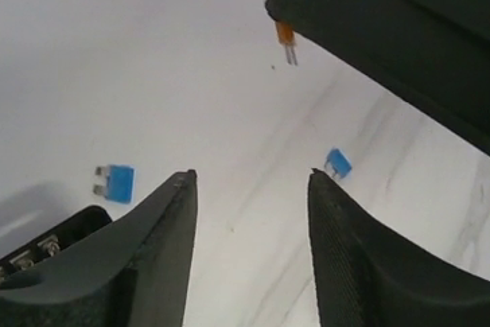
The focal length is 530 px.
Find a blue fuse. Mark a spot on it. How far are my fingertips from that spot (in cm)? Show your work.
Where the fingertips would meet: at (229, 178), depth ≈ 15.0 cm
Blue fuse: at (119, 176), depth ≈ 27.2 cm
Forward = object depth - fingertip depth = 27.2 - 15.0 = 12.2 cm
Right of the fingertips ≈ -6.2 cm
Down from the fingertips ≈ 1.4 cm
Total distance = sqrt(forward^2 + right^2 + down^2) = sqrt(12.2^2 + (-6.2)^2 + 1.4^2) = 13.8 cm
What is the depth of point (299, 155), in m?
0.36
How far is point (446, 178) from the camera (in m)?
0.45
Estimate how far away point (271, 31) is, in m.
0.39
